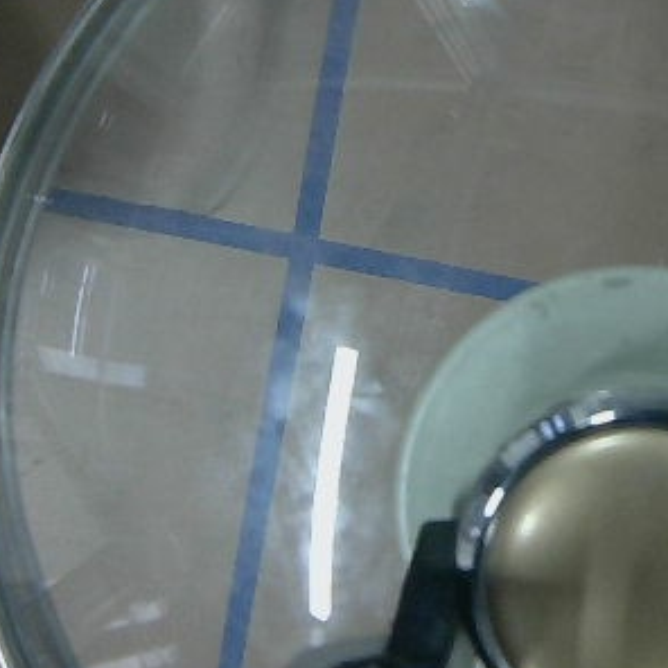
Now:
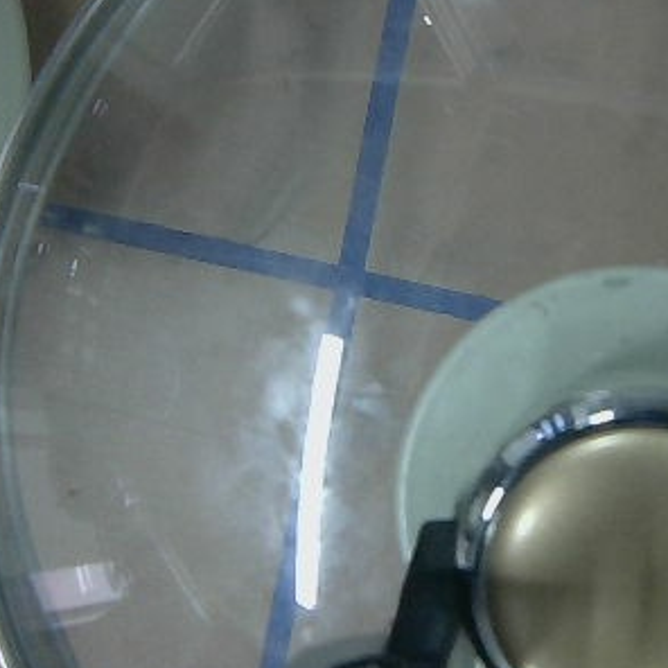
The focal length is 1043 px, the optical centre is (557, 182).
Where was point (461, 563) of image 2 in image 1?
moved
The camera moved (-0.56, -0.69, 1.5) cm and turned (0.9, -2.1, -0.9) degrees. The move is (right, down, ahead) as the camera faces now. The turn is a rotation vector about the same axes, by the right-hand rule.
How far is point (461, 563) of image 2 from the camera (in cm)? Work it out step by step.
Match in image 1: it moved, so can't triangulate
Depth ≈ 14.3 cm
